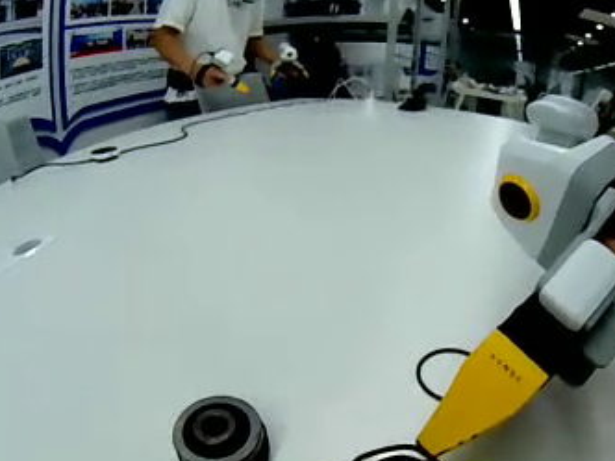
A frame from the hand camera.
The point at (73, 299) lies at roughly 11 inches from the camera.
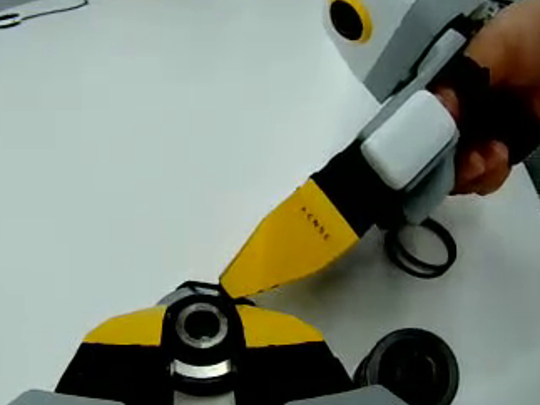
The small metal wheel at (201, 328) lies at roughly 5 inches from the camera.
